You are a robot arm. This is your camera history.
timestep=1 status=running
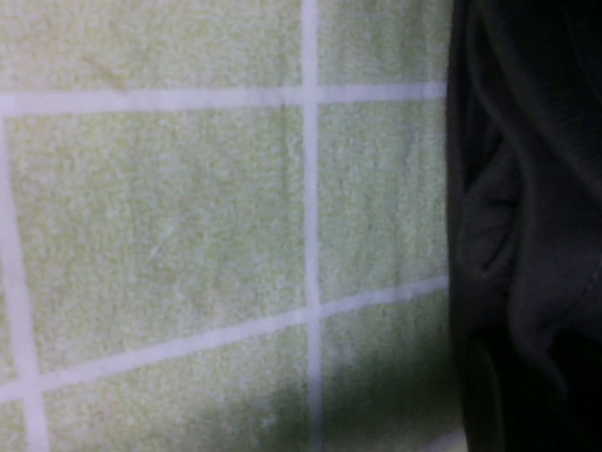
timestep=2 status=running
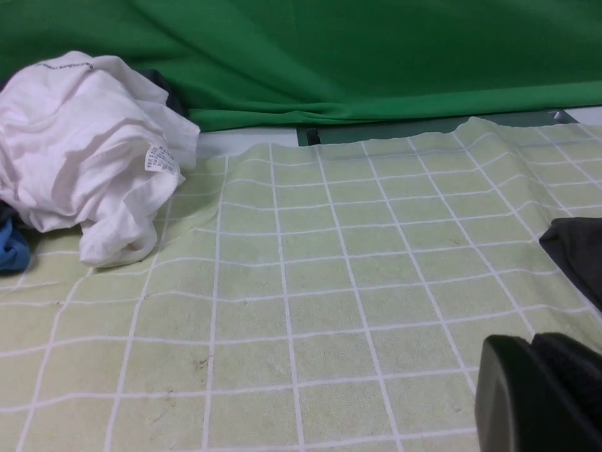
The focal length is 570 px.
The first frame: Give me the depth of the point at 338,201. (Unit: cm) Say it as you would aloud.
Ten centimetres.

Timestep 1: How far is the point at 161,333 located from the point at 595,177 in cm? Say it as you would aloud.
Seven centimetres.

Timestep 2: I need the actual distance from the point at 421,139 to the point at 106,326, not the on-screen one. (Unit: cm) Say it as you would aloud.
Thirty-seven centimetres.

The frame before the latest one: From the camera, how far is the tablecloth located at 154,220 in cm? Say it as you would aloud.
Nine centimetres.

